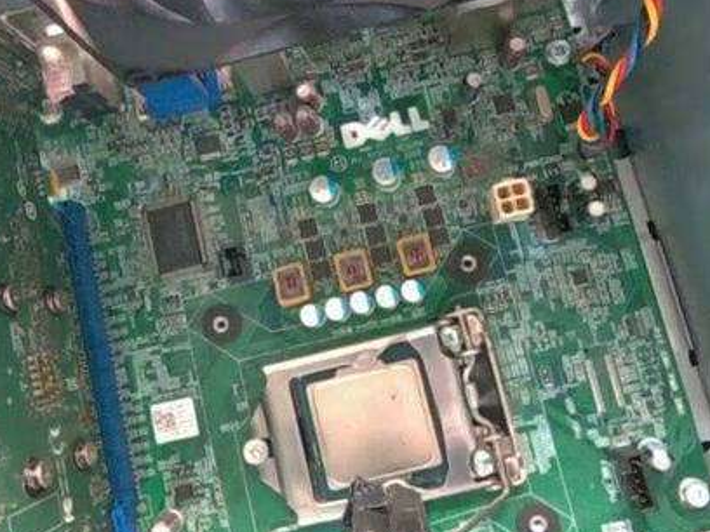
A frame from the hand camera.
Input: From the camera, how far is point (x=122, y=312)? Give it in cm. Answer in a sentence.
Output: Point (x=122, y=312) sits about 20.8 cm away.
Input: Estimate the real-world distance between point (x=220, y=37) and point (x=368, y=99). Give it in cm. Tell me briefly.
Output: Roughly 6.5 cm in a straight line.
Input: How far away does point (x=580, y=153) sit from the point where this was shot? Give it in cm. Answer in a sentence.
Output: It's about 20.6 cm away.
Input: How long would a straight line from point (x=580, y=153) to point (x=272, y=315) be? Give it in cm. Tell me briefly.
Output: Roughly 10.4 cm.
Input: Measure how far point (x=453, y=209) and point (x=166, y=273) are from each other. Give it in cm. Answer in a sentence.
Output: It comes to 8.9 cm.
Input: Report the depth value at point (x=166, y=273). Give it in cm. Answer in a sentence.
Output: That's 20.7 cm.
